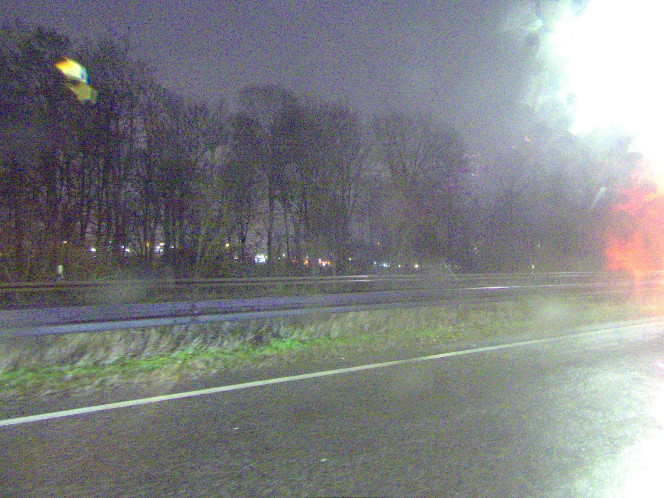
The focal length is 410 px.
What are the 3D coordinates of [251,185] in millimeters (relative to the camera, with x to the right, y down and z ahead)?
(-4541, -3474, 23487)

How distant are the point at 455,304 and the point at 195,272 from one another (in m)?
13.6

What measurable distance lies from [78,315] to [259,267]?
2001 centimetres

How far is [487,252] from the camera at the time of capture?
5310cm

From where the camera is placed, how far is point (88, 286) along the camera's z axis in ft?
45.0

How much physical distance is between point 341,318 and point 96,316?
12.0 feet

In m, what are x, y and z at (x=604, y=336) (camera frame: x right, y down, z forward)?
(4.82, 1.48, 7.01)

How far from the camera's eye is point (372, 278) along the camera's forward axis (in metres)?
19.2

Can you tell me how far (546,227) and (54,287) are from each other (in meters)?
55.5

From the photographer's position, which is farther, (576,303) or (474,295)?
(576,303)

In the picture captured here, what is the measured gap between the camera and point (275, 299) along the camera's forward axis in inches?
245

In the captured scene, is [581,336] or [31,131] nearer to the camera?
[581,336]

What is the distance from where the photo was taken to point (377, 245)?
3760cm

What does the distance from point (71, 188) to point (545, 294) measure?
1101 inches

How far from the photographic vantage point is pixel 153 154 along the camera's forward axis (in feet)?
124

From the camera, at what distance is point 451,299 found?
7970mm

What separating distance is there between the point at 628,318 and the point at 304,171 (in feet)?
55.7

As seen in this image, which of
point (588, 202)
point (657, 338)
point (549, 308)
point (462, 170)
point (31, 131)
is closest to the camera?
point (657, 338)

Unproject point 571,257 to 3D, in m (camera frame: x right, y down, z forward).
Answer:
(20.58, 0.68, 34.25)

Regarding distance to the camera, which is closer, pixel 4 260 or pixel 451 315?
pixel 451 315

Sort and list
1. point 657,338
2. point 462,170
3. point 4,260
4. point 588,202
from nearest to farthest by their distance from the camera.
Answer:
1. point 657,338
2. point 4,260
3. point 462,170
4. point 588,202

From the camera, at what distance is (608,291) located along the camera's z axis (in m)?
11.3

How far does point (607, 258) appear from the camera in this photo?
118ft
